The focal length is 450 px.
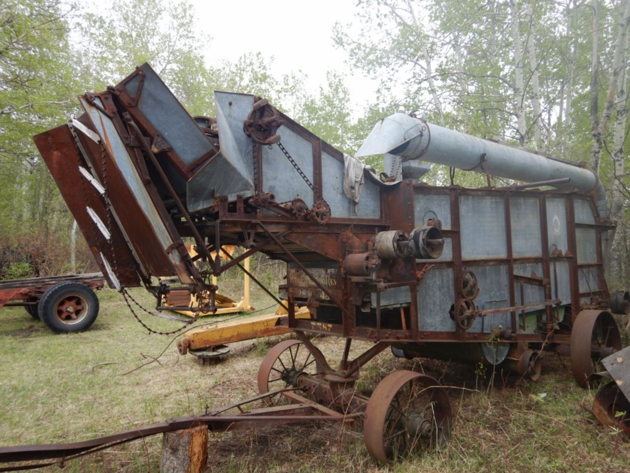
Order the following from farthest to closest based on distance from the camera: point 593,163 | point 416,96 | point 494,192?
point 416,96 → point 593,163 → point 494,192

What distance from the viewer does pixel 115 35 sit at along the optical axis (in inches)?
856

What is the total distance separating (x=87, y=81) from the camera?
19.2 m

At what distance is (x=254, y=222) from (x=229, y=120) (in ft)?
2.88

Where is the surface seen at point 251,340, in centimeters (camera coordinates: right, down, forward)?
(-124, 203, 867)

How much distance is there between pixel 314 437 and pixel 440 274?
86.6 inches

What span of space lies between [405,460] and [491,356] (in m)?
2.19

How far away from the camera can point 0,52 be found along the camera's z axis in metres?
10.7

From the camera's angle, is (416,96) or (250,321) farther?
(416,96)

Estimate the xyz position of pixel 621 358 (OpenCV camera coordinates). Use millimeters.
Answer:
(3002, 1195, 4373)

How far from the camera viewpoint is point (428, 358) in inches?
288

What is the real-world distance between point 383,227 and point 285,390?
2.07 meters

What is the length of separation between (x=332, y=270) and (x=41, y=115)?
36.6ft

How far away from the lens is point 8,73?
39.4 ft

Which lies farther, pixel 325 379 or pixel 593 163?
pixel 593 163

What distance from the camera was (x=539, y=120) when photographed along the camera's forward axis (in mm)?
13034

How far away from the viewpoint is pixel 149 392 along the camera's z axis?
19.1ft

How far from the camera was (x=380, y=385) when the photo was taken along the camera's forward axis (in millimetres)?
3947

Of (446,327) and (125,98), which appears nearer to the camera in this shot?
(125,98)

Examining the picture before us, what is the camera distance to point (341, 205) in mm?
4566

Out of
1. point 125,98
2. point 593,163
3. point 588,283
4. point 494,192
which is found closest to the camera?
point 125,98

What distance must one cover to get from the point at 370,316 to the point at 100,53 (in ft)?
70.8

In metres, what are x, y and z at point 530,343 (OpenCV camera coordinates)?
(3.01, 1.49, 6.23)
